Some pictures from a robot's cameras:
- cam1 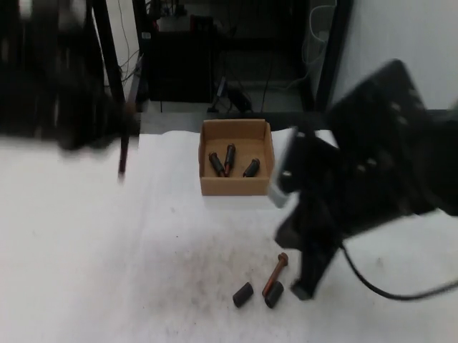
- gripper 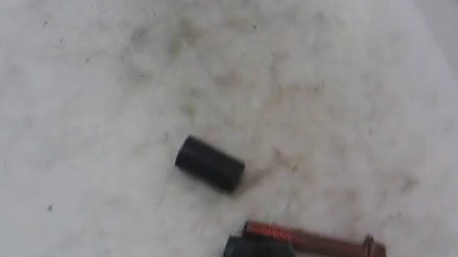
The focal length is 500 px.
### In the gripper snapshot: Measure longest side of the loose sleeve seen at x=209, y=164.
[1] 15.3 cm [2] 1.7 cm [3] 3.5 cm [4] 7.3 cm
[3] 3.5 cm

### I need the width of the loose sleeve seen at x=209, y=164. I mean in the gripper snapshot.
1.7 cm

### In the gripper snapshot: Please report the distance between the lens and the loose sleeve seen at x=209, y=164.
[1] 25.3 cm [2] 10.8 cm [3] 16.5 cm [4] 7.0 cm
[1] 25.3 cm

